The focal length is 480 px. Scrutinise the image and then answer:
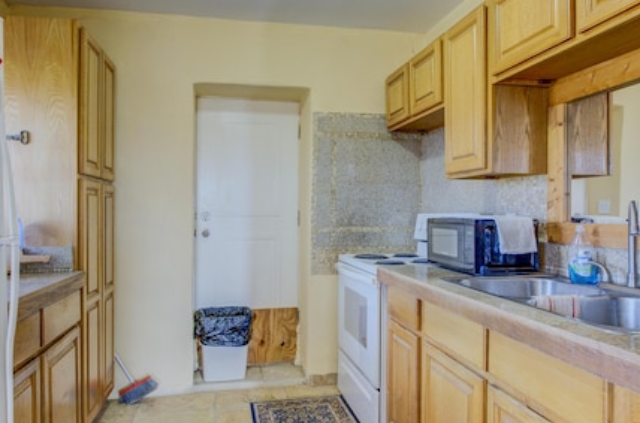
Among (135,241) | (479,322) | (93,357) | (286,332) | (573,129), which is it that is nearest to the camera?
(479,322)

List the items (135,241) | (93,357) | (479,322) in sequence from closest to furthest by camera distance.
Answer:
(479,322)
(93,357)
(135,241)

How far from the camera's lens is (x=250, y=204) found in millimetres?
3545

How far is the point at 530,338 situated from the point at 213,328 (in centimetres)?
239

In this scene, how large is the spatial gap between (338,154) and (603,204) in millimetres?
1716

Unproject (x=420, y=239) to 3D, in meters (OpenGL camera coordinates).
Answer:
(0.63, -0.18, -2.96)

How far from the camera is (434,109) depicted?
101 inches

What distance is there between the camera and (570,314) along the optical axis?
1.60 meters

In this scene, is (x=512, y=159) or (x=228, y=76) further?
(x=228, y=76)

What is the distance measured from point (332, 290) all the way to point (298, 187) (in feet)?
2.82

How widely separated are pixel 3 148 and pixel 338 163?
219cm

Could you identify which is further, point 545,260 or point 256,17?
point 256,17

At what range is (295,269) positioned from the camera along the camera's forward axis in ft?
11.9

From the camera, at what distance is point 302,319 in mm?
3456

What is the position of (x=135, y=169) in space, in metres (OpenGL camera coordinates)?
(-1.17, 0.26, -3.05)

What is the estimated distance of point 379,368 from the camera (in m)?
2.37

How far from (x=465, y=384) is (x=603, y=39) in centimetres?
122

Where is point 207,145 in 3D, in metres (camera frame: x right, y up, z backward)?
(-0.82, 0.47, -3.47)

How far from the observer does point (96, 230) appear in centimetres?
261

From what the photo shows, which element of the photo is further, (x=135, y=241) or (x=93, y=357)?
(x=135, y=241)

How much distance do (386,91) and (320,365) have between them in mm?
1937

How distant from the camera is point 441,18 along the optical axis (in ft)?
10.0

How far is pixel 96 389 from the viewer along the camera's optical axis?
8.44 feet
